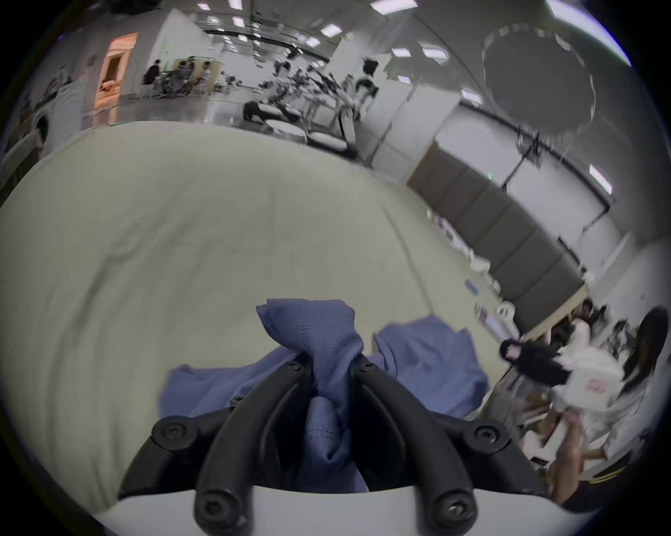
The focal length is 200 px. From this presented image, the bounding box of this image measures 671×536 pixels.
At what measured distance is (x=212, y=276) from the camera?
21.4 centimetres

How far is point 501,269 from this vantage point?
66.2 cm

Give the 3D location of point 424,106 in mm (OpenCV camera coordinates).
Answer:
(1285, -2343, 2086)

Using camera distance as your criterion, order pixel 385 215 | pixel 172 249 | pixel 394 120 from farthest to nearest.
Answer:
1. pixel 394 120
2. pixel 385 215
3. pixel 172 249

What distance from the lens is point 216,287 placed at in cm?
20.6

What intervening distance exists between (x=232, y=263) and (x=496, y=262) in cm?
94.0

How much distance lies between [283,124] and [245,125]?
2253 mm

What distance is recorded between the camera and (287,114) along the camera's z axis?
11.865 feet

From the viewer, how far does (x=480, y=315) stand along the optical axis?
464 millimetres

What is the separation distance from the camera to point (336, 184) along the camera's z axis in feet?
2.02

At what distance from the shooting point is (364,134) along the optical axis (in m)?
3.25

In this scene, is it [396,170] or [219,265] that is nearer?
[219,265]

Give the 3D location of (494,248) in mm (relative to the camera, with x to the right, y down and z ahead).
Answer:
(693, -85, 690)

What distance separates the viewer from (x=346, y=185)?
65.4 centimetres

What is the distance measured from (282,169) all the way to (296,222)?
263 mm

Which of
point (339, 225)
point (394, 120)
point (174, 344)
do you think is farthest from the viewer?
point (394, 120)

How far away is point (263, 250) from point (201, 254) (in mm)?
90

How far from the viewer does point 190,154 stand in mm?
379

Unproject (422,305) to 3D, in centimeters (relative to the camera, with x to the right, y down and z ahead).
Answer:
(17.1, 7.3, 36.6)

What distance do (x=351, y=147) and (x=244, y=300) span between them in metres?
2.69

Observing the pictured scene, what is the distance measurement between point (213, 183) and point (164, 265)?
0.23 meters

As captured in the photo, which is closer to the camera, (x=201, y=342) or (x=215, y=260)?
(x=201, y=342)

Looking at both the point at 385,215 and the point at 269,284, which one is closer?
the point at 269,284
